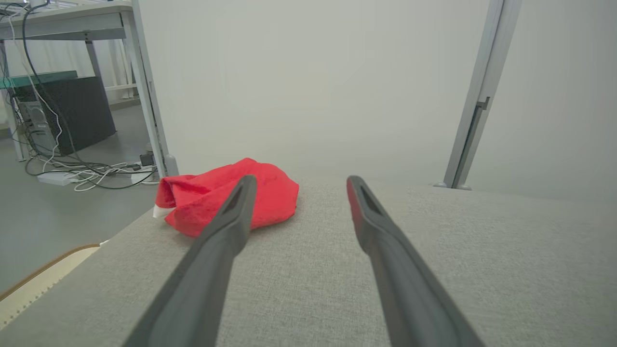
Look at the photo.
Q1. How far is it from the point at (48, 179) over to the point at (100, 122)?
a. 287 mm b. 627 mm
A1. b

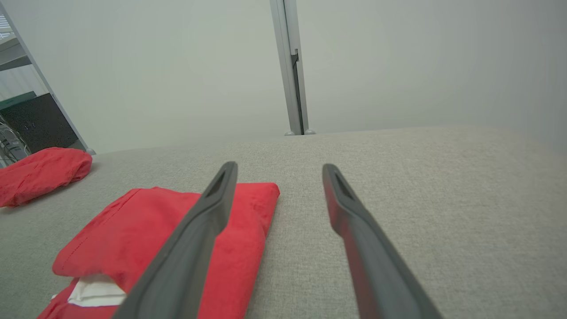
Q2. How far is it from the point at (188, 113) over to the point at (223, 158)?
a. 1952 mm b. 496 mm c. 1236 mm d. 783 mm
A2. b

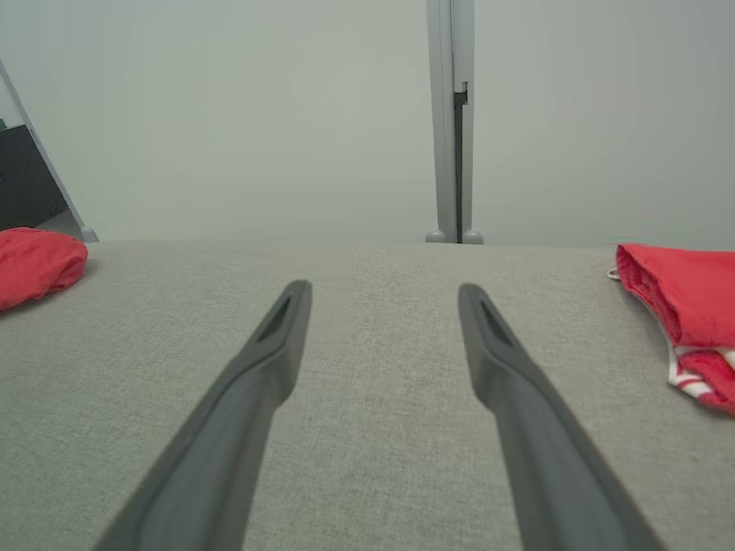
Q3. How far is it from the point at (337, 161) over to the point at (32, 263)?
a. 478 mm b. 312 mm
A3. a

